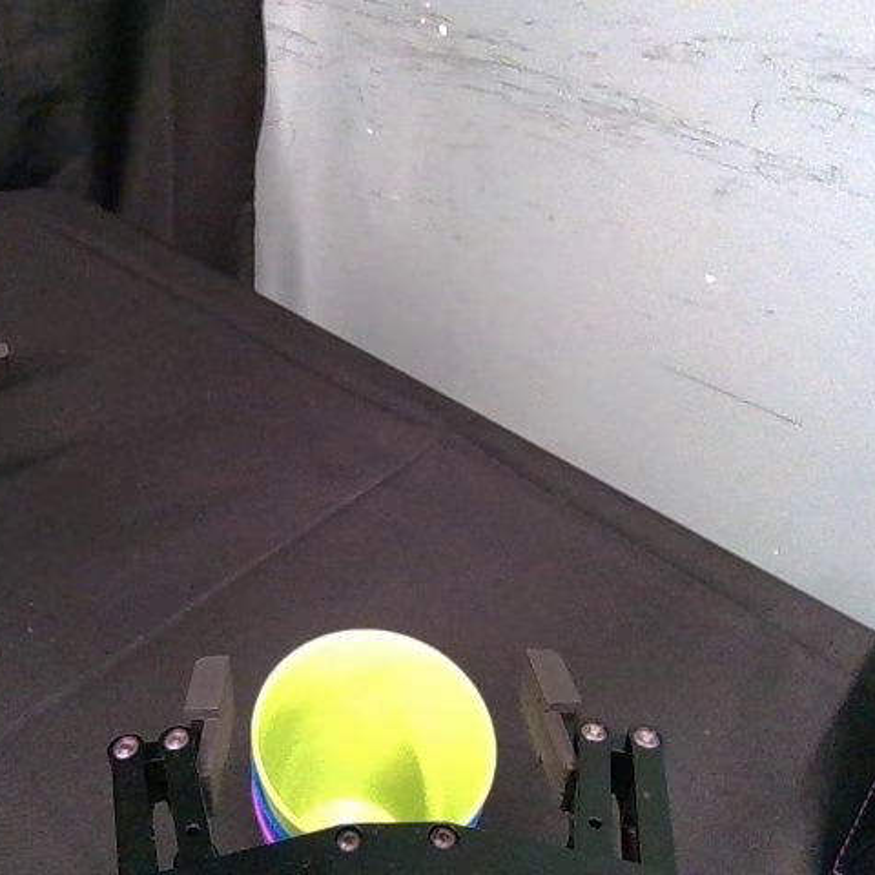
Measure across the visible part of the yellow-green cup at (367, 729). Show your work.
True size ≈ 6.7 cm
Opposite edges: (252, 739), (488, 720)
Apparent size = √((488 - 252)² + (739 - 720)²) = 237 px
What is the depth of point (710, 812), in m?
0.280
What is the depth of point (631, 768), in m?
0.145
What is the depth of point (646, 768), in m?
0.144
